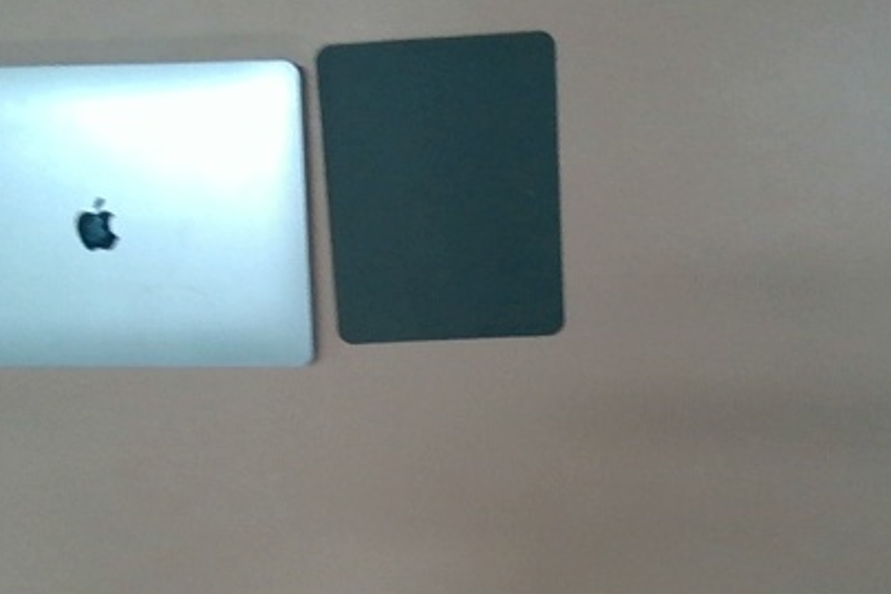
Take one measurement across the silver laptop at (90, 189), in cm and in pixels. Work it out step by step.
Real span ≈ 21.1 cm
Opposite edges: (88, 67), (95, 365)
Apparent span = sqrt((95 - 88)^2 + (365 - 67)^2) = 298 px
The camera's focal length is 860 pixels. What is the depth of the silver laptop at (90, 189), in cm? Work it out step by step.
Depth = focal length * real span / apparent span = 860 * 21.1 / 298 = 60.9 cm
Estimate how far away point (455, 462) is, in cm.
64.0
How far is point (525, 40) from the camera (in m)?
0.574
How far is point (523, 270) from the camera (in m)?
0.607
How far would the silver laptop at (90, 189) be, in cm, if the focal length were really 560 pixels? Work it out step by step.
Depth = focal length * real span / apparent span = 560 * 21.1 / 298 = 39.7 cm
